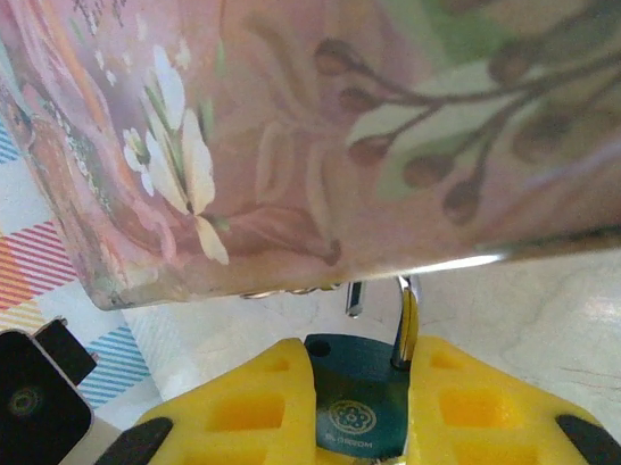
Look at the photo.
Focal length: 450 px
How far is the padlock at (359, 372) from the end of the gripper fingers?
roughly 14 mm

